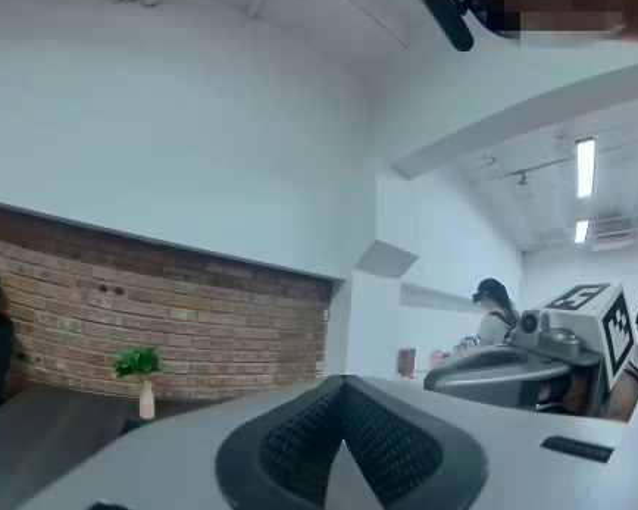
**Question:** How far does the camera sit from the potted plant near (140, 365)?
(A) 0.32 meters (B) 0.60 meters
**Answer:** B

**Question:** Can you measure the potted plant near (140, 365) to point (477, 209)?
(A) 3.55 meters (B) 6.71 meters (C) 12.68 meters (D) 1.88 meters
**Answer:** A

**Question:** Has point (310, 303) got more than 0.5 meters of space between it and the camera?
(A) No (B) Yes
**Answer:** B

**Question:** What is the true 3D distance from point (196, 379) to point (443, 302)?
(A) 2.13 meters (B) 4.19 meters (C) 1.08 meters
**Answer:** A

